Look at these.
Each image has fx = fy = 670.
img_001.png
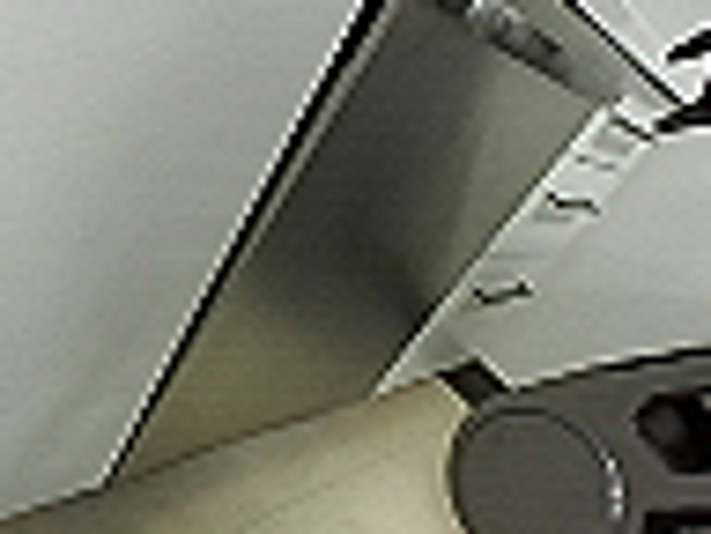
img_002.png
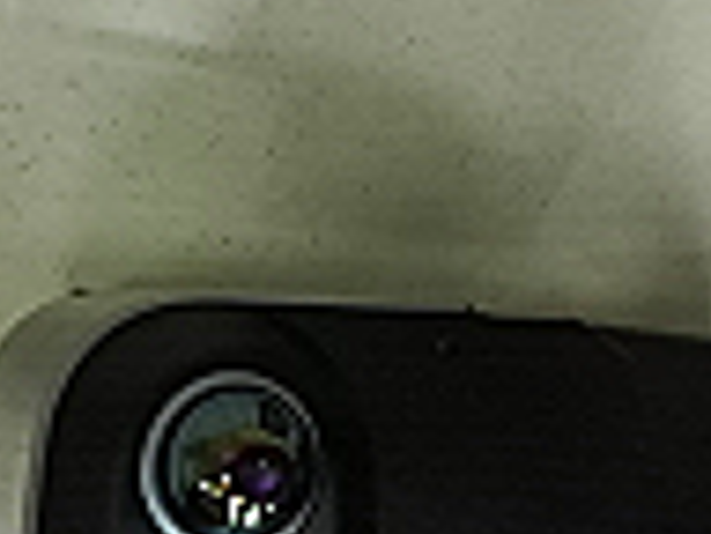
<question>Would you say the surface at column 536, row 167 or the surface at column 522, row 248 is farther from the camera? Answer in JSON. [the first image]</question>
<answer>{"estimate": "surface at column 522, row 248"}</answer>
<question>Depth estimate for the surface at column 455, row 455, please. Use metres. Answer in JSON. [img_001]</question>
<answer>{"estimate_m": 0.46}</answer>
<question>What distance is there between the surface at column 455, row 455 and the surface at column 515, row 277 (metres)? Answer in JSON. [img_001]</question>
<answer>{"estimate_m": 1.13}</answer>
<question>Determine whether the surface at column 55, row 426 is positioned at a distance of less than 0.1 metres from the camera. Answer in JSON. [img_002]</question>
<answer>{"estimate": false}</answer>
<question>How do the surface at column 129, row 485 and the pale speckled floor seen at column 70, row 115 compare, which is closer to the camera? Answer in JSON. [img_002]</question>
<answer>{"estimate": "surface at column 129, row 485"}</answer>
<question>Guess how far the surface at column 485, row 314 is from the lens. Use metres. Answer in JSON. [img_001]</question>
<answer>{"estimate_m": 1.61}</answer>
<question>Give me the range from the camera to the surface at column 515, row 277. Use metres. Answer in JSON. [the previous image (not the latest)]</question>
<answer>{"estimate_m": 1.55}</answer>
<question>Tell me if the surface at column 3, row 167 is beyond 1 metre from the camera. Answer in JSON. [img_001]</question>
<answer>{"estimate": false}</answer>
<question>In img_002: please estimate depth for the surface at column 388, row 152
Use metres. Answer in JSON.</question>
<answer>{"estimate_m": 0.60}</answer>
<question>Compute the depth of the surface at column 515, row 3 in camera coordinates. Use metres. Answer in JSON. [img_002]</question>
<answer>{"estimate_m": 0.70}</answer>
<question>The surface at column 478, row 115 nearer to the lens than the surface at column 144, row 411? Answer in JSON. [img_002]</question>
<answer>{"estimate": false}</answer>
